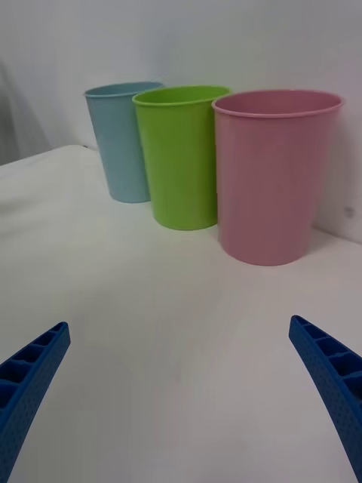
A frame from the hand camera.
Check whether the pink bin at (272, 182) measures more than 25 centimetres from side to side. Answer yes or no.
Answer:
No
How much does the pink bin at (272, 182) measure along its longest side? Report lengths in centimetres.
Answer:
26.4 centimetres
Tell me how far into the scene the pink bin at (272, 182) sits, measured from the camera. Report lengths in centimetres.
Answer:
37.7 centimetres
